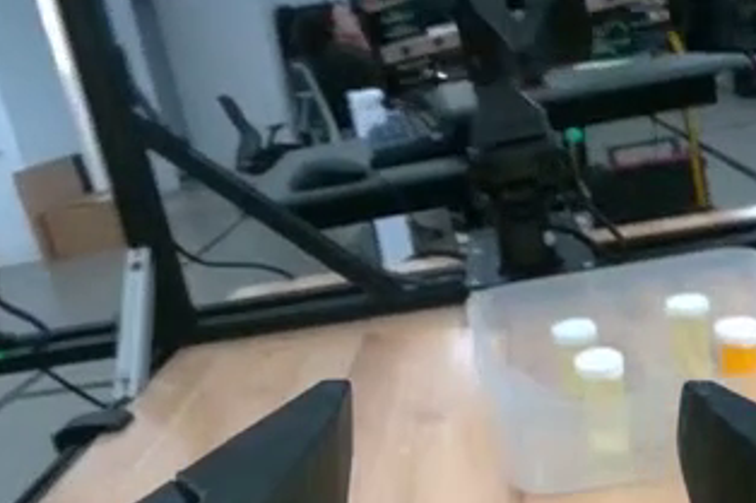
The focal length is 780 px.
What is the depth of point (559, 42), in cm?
43.0
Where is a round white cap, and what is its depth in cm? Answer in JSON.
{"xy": [737, 330], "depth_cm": 44.0}
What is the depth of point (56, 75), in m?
5.11
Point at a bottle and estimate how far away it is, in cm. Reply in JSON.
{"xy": [598, 364], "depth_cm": 43.0}
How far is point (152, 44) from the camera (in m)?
4.91
